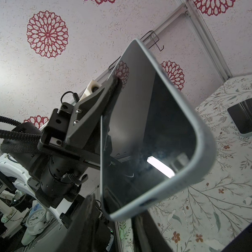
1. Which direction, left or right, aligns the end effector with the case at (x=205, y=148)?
right
